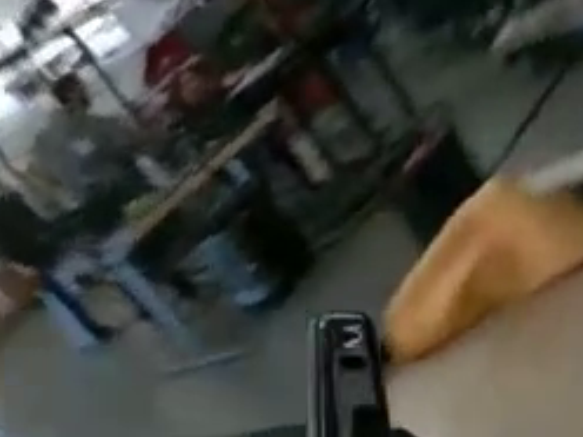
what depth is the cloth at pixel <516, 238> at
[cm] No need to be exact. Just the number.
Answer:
66
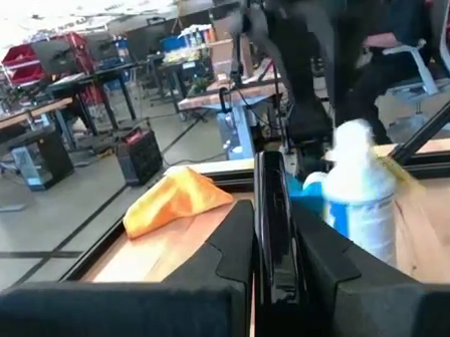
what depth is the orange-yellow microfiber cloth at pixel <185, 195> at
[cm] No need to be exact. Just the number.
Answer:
66
